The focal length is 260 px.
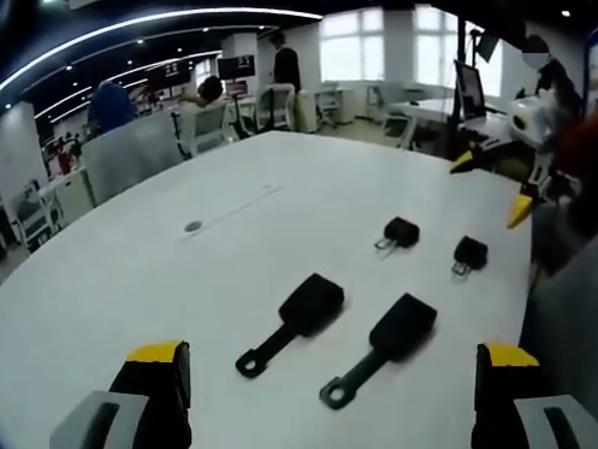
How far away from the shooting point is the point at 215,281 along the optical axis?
372 mm

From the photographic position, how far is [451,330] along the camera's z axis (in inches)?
9.56

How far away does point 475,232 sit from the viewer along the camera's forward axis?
1.250ft

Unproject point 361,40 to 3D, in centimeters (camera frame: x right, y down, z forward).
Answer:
(108.0, -353.7, 383.1)

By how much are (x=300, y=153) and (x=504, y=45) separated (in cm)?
399.2

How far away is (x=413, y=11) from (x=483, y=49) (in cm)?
324.3

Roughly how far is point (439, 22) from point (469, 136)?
13.113ft

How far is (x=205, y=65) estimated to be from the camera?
16.649ft

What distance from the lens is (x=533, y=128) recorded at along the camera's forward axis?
205 mm

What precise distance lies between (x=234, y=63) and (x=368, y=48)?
253.4 cm

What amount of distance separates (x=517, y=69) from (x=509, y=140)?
4006 millimetres

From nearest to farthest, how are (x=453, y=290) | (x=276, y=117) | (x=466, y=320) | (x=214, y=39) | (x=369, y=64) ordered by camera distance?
(x=466, y=320), (x=453, y=290), (x=276, y=117), (x=369, y=64), (x=214, y=39)

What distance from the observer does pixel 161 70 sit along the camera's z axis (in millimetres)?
2758

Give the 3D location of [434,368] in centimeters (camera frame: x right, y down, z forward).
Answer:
(13.9, 15.6, 21.0)

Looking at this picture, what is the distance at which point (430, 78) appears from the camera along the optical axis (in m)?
3.338

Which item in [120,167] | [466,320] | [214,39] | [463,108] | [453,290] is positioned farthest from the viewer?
[214,39]

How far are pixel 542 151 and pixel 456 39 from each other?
4347 millimetres

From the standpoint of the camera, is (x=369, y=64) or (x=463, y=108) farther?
(x=369, y=64)

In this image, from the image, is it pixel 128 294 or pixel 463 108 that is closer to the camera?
pixel 128 294

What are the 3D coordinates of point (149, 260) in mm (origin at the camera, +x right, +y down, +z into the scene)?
(-294, 70, 433)

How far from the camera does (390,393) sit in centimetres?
20.1

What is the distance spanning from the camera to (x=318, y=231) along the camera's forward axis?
44.6cm
